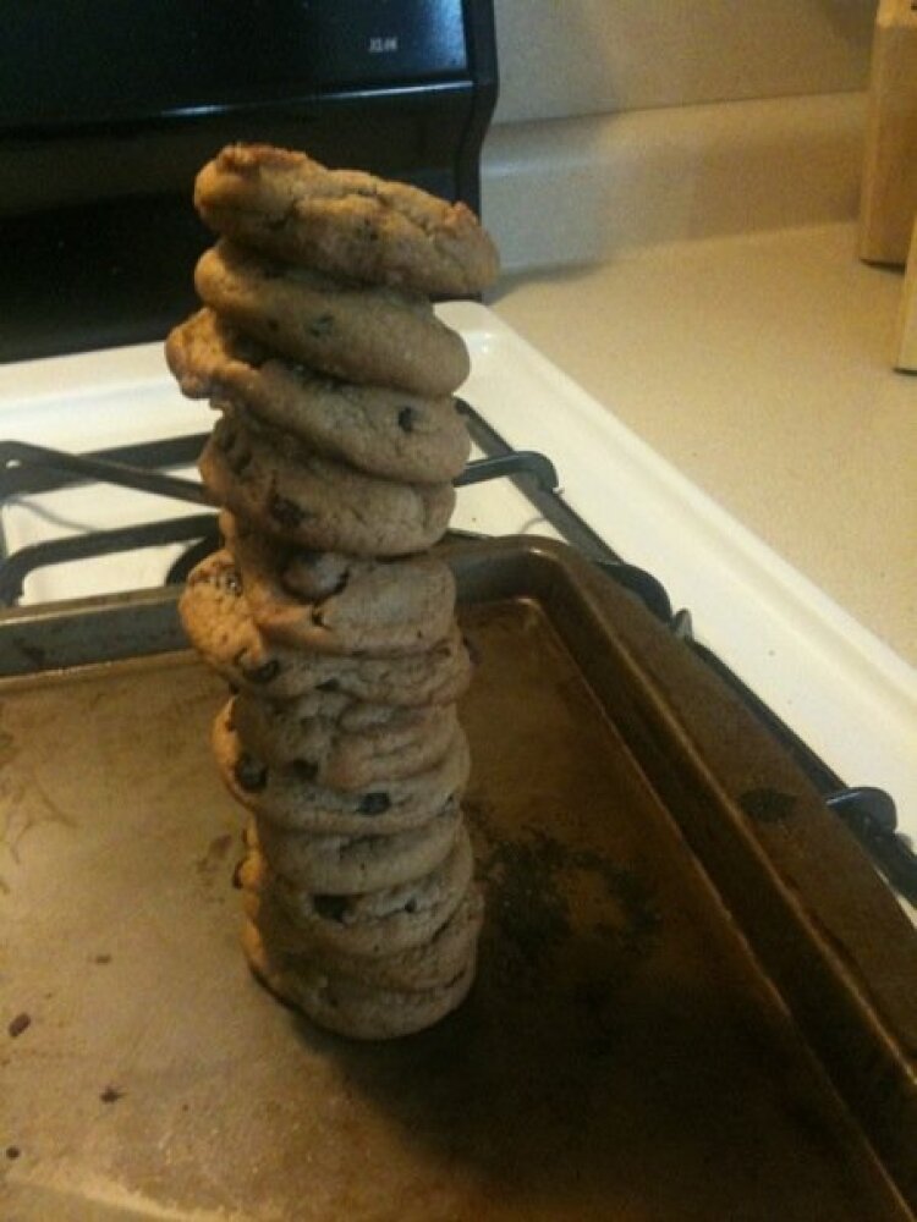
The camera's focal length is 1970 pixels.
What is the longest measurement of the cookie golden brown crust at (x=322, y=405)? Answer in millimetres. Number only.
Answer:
76
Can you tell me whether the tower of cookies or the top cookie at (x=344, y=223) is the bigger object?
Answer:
tower of cookies
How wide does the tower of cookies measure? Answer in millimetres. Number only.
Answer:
65
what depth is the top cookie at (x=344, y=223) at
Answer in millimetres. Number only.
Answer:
449
